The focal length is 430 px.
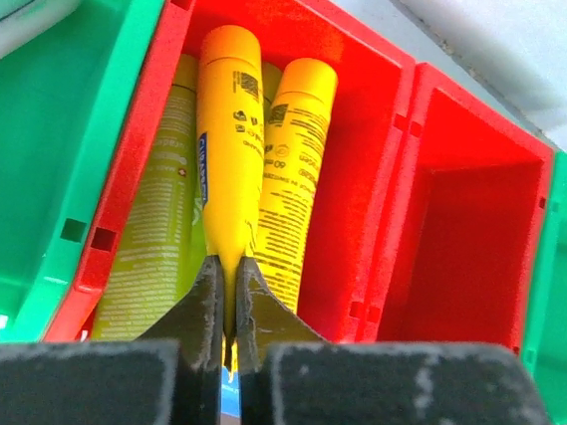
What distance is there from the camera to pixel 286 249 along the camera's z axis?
0.184 m

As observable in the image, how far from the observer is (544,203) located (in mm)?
270

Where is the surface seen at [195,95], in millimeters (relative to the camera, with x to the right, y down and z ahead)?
(-40, -54, 193)

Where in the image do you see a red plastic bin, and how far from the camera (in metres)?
[367,153], 0.208 metres

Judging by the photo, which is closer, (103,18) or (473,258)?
(103,18)

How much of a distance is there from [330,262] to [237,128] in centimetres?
7.9

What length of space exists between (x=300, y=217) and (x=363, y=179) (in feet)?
0.124

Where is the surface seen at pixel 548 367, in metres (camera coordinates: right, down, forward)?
(0.199, 0.118, 0.343)

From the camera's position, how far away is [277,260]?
0.182 m

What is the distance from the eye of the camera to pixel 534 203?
266 mm

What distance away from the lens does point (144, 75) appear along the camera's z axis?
143mm

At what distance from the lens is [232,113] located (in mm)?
166

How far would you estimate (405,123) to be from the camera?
20.8 cm

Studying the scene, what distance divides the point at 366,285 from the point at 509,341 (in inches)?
4.47

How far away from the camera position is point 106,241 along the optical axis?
13.5 centimetres

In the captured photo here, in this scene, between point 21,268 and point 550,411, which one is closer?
point 21,268

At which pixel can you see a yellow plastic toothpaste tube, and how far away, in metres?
(228,134), 0.159 metres

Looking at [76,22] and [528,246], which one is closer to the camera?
[76,22]

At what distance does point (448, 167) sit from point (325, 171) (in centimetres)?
12.8
